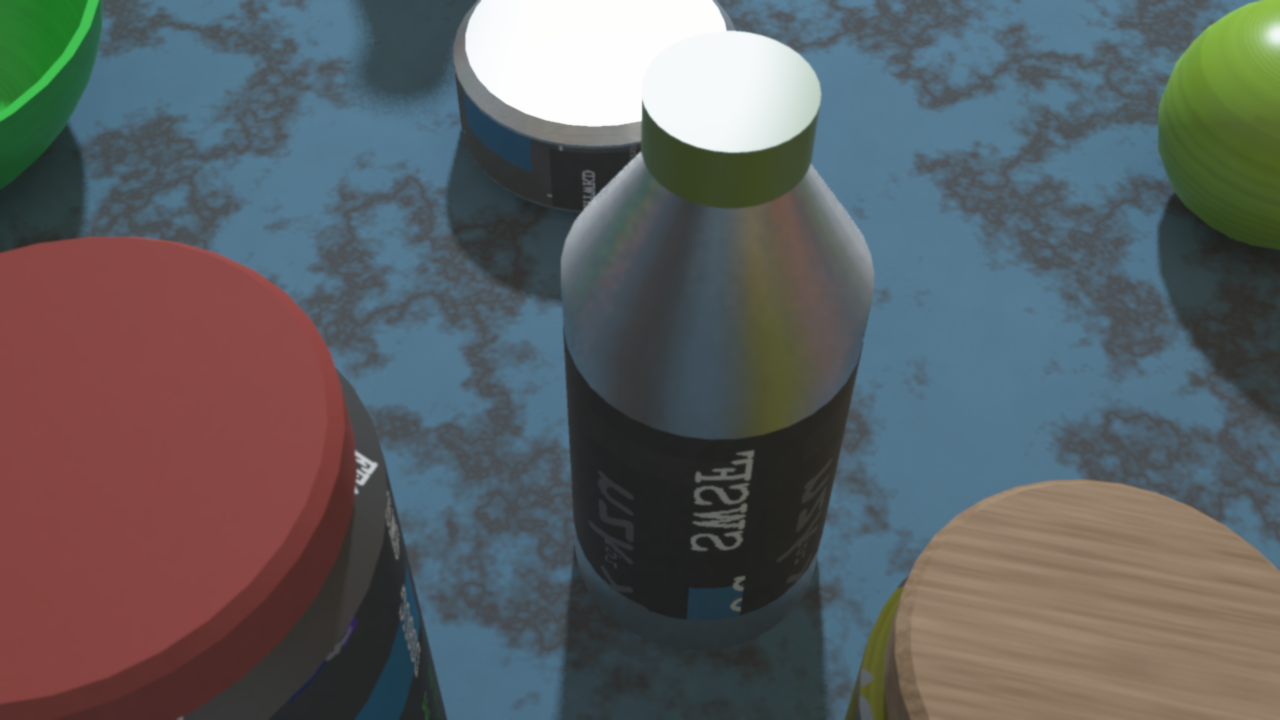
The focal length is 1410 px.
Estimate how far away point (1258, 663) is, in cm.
20.3
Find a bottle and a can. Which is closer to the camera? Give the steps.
Bottle: at (711, 349), depth: about 24.9 cm
Can: at (563, 87), depth: about 40.1 cm
Compare the depths: 24.9 < 40.1
Answer: bottle
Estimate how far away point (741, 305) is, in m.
0.25
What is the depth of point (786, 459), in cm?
27.5
